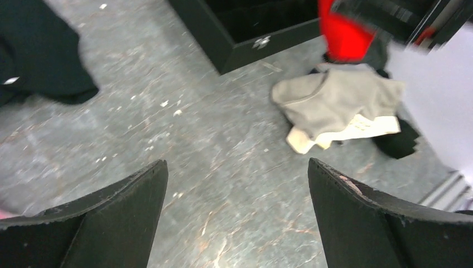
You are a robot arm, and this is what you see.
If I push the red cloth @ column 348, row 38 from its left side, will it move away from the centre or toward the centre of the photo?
away from the centre
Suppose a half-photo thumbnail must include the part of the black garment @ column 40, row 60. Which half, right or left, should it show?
left
